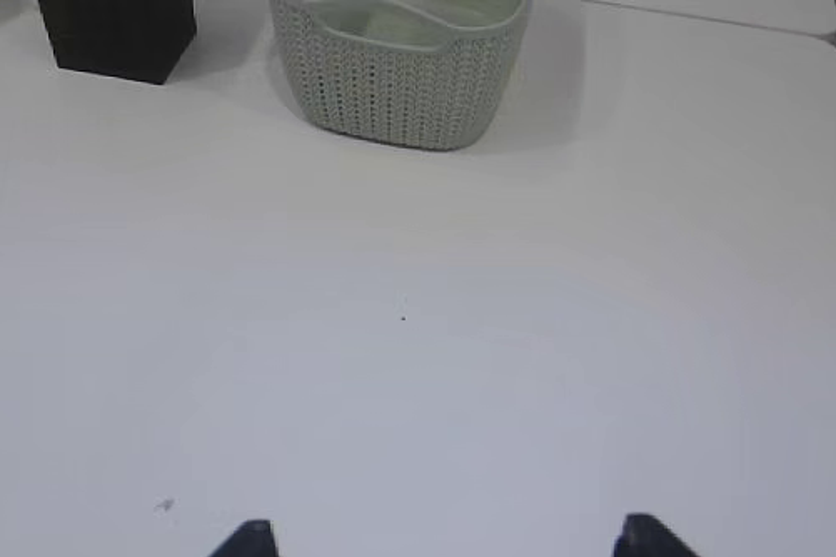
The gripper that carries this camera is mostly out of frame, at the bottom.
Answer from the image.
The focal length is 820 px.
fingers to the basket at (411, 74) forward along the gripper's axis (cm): 39.6
